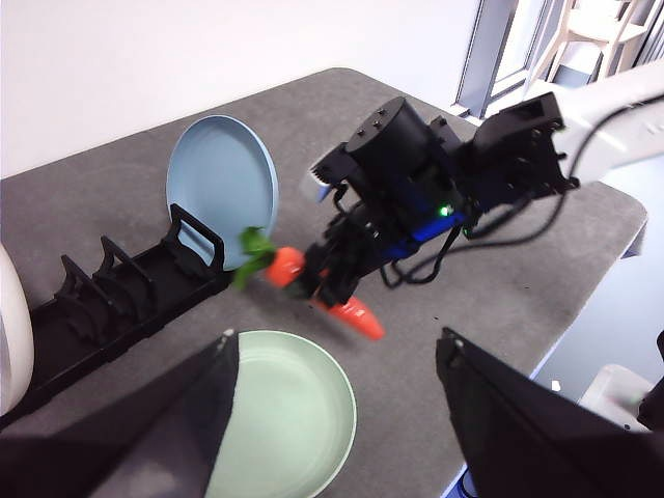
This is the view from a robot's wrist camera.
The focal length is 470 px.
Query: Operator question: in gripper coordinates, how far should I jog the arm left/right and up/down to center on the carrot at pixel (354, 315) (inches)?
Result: right 0.6 inches and down 7.3 inches
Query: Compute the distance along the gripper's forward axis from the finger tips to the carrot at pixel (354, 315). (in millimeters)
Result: 357 millimeters
